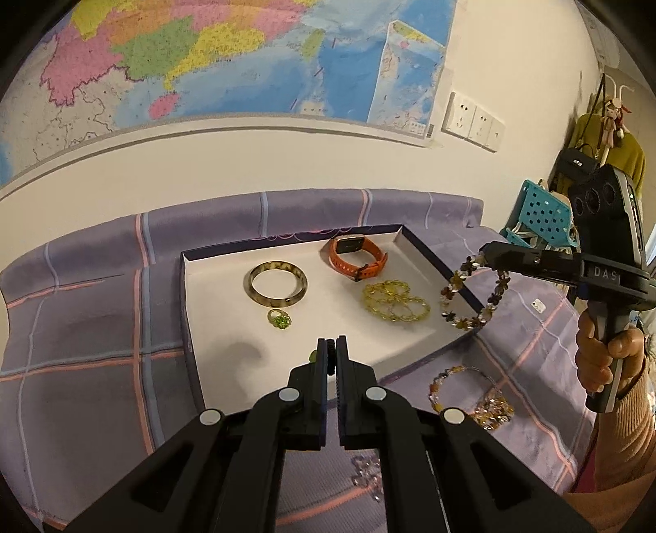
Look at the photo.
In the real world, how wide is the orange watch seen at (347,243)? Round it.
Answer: 7 centimeters
